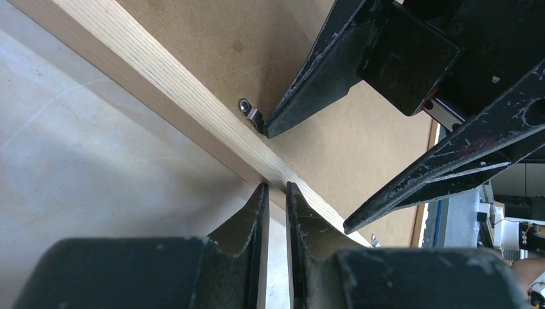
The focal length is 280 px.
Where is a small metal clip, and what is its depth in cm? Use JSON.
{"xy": [249, 111], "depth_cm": 14.2}
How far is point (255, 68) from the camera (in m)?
0.15
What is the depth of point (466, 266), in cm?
3.1
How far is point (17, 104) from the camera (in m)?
0.09
